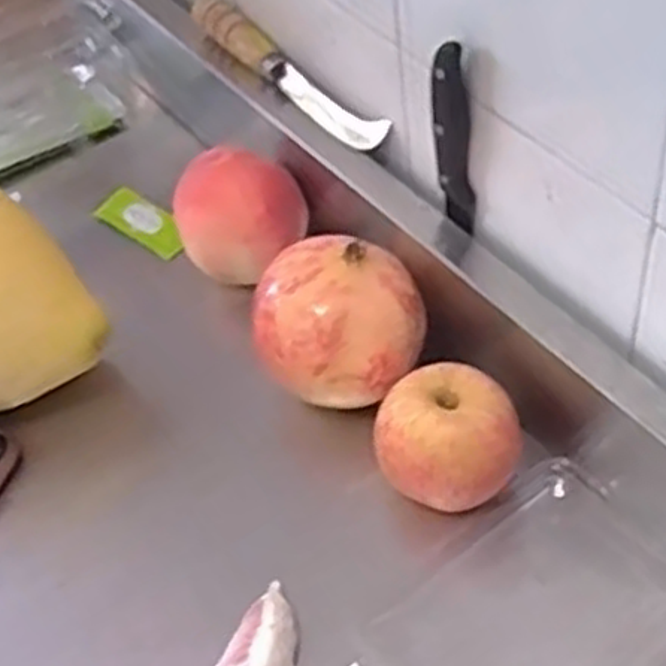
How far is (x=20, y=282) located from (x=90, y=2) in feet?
0.982

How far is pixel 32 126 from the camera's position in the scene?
2.761 ft

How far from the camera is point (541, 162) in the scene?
0.545m

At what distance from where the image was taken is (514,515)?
23.45 inches

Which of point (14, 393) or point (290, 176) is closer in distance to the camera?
point (14, 393)

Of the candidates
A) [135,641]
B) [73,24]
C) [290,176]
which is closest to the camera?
[135,641]

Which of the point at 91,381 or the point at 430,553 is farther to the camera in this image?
the point at 91,381

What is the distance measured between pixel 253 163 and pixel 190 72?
233 millimetres

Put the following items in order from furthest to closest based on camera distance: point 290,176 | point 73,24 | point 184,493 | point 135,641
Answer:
point 73,24
point 290,176
point 184,493
point 135,641

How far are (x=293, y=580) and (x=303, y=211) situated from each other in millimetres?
259

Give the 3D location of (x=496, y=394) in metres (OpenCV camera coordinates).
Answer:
(0.094, 0.036, 0.566)

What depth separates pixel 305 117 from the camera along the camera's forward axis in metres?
0.727

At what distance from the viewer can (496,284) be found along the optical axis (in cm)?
60.3

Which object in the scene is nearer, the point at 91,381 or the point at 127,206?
the point at 91,381

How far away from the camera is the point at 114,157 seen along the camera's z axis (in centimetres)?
87.7

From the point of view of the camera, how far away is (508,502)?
0.597m

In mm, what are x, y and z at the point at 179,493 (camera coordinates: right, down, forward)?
(-96, 102, 637)

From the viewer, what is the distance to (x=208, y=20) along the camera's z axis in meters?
0.750

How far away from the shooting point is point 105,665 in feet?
1.850

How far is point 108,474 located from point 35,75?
1.151 ft

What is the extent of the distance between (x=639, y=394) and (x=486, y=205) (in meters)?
0.151

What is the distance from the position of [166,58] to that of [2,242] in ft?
1.089

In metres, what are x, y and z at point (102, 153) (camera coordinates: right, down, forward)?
(-0.187, -0.146, 0.872)
